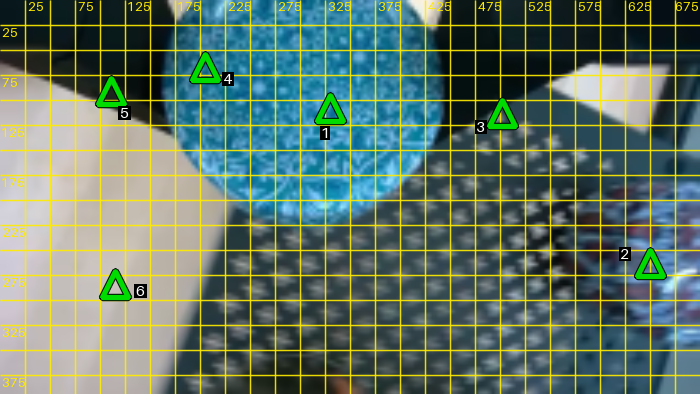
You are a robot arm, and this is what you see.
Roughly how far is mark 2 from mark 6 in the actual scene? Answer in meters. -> I get 0.309 meters.
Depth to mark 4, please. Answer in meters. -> The camera is 0.072 meters from mark 4.
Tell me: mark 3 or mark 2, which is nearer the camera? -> The nearer one is mark 2.
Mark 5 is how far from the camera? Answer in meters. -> Around 0.070 meters.
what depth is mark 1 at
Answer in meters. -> It's roughly 0.073 meters from the lens.
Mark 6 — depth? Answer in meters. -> Looks like 0.254 meters.
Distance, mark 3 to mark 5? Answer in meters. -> It comes to 0.146 meters.
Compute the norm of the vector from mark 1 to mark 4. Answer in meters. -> roughly 0.027 meters
